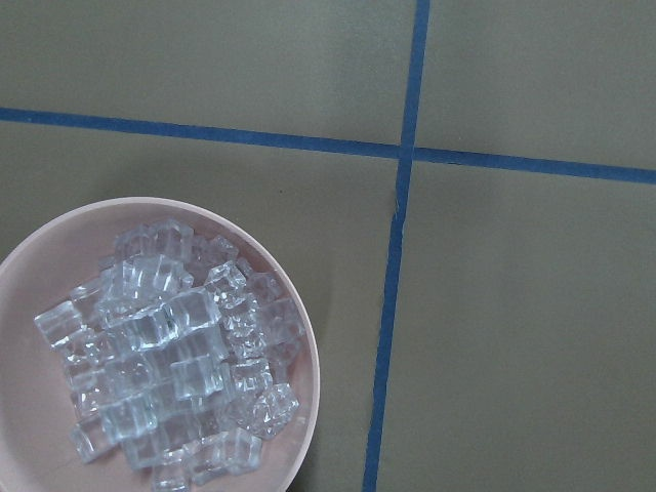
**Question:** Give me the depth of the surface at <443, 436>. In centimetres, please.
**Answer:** 34.8 cm.

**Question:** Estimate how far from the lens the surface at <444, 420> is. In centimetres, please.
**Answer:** 34.8 cm.

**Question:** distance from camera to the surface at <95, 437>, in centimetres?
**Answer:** 31.1 cm.

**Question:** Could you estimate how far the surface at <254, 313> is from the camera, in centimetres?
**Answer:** 30.0 cm.

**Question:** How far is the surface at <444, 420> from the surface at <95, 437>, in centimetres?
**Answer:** 24.1 cm.

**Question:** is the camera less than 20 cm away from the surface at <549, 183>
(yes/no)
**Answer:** No.

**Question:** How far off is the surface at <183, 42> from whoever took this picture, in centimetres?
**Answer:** 36.0 cm.

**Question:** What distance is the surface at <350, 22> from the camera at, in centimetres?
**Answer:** 35.4 cm.

